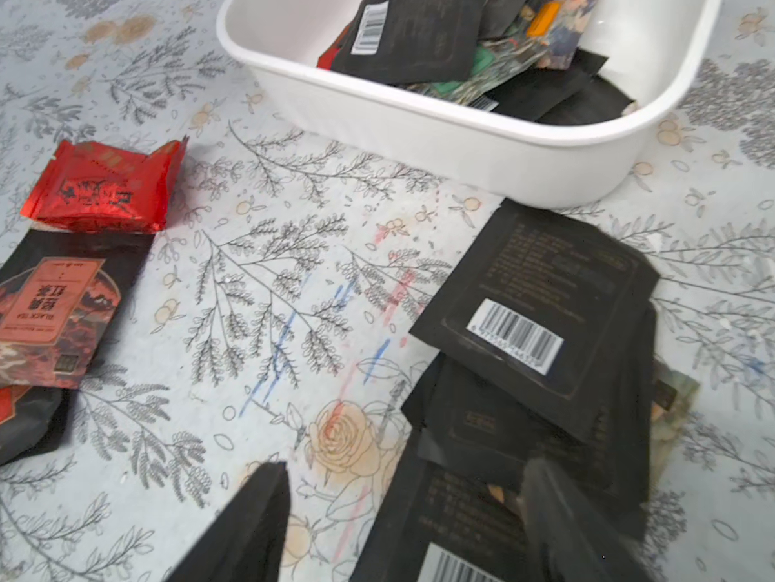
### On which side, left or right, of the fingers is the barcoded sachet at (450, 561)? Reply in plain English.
I'm going with right.

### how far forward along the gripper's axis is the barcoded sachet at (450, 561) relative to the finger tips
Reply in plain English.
2.4 cm in the pointing direction.

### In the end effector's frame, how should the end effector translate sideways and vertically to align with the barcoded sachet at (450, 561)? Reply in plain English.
The gripper should go 1.4 cm right and 7.0 cm down.

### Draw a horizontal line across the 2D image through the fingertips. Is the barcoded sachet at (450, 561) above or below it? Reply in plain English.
The barcoded sachet at (450, 561) appears below the fingertips in the 2D image.

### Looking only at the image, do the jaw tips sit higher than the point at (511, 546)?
Yes.

